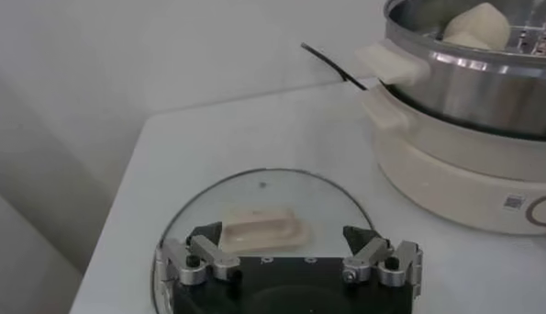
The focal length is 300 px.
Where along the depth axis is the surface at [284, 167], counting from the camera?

Somewhere near 49.2 cm.

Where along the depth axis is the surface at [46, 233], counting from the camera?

Somewhere near 83.8 cm.

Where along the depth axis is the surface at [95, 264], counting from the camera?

Somewhere near 39.9 cm.

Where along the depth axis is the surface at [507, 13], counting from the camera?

Somewhere near 41.8 cm.

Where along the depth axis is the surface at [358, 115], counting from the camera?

Somewhere near 57.8 cm.

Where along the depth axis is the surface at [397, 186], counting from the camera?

Somewhere near 42.0 cm.

